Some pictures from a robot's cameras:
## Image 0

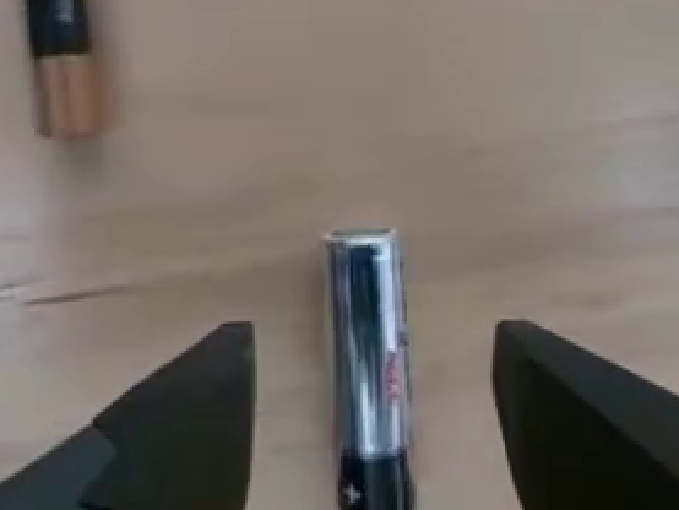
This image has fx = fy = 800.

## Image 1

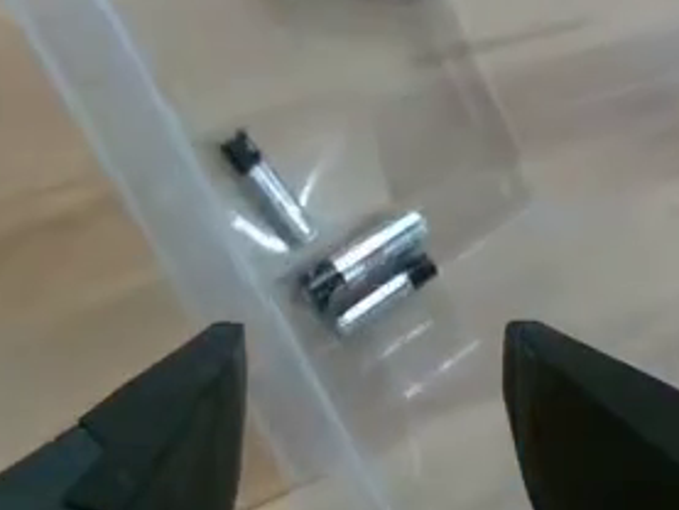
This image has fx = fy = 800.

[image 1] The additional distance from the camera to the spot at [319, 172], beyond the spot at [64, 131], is 0.037 meters.
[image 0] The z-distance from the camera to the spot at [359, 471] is 0.137 meters.
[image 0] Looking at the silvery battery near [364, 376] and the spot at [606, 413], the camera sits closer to the spot at [606, 413].
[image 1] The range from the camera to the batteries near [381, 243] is 0.292 meters.
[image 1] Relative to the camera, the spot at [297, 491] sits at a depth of 0.287 meters.
